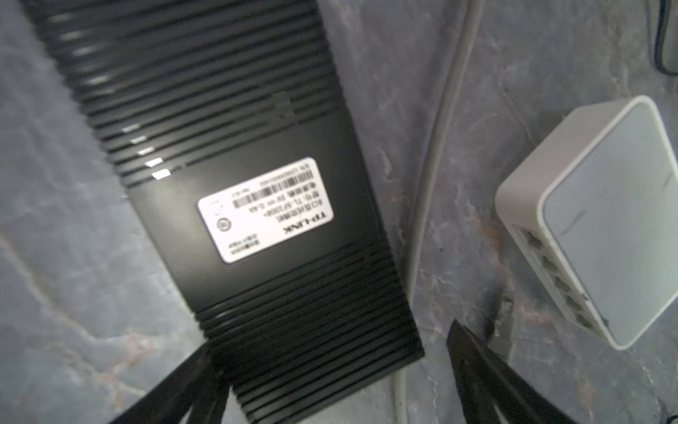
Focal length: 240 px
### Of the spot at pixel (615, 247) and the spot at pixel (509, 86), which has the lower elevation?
spot at pixel (509, 86)

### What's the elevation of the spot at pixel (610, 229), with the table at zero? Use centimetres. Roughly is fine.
2

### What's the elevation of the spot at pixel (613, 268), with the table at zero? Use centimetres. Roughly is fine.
2

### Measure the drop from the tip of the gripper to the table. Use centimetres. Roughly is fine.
2

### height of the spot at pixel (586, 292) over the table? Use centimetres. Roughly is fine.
2

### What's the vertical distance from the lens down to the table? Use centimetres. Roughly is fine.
10

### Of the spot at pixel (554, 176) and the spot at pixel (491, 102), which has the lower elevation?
spot at pixel (491, 102)

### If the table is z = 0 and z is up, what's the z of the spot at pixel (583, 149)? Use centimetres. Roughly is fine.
2

